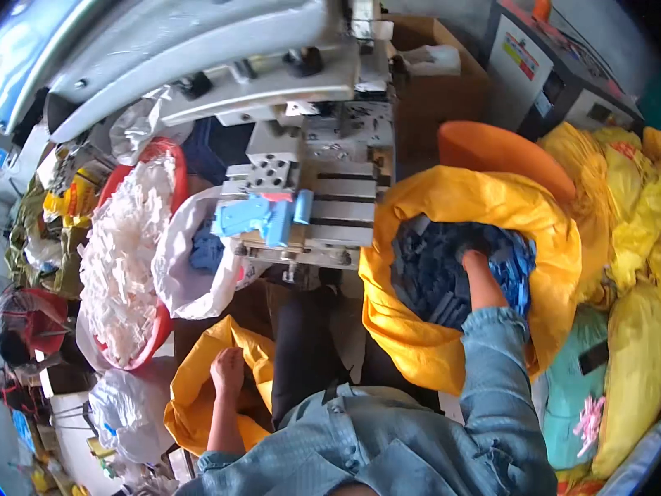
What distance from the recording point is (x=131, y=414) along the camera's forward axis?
0.46 metres

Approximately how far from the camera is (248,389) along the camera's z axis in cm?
100.0

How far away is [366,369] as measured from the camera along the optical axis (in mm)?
552

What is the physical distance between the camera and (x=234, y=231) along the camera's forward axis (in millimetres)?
319

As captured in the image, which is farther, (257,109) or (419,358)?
(419,358)

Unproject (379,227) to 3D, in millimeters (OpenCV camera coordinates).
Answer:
(91, -39, 471)

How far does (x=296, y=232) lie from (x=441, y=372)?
0.34 metres

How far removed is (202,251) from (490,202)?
913mm

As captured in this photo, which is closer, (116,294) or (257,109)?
(257,109)

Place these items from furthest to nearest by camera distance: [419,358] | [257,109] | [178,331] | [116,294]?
[178,331], [116,294], [419,358], [257,109]

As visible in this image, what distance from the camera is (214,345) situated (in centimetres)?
67.1

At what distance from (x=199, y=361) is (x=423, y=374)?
0.61m

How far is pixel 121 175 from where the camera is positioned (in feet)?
2.79

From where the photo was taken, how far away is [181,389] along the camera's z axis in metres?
0.56

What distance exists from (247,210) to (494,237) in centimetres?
59.7

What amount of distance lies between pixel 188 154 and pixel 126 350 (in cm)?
91.2

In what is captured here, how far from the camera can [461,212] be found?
0.45m

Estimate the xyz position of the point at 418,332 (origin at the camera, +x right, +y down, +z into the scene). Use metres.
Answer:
(0.164, 0.152, 0.430)

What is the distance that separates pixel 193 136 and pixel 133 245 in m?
0.60

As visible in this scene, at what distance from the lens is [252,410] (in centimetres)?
90.3

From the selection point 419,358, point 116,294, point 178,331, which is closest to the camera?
point 419,358

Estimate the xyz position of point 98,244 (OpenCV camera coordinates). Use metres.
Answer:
(-0.859, -0.022, 0.652)

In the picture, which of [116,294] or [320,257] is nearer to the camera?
[320,257]
